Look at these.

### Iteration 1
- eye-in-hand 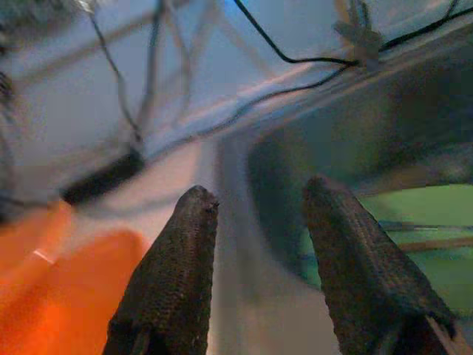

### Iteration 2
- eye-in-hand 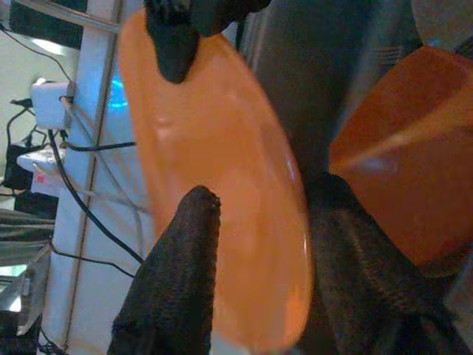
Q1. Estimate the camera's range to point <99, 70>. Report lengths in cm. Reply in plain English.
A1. That's 43.8 cm.

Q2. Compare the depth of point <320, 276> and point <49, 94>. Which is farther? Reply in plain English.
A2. The farther one is point <49, 94>.

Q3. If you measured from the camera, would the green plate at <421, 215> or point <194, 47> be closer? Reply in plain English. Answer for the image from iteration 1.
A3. The closer one is the green plate at <421, 215>.

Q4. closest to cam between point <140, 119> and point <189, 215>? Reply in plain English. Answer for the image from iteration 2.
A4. Point <189, 215>, by the look of it.

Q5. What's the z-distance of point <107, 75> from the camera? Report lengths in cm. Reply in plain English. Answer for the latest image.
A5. That's 44.7 cm.

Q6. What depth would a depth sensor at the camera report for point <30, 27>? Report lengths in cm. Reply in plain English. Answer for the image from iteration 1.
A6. Around 39.8 cm.

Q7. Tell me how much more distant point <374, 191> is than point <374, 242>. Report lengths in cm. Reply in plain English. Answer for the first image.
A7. 38.7 cm farther.

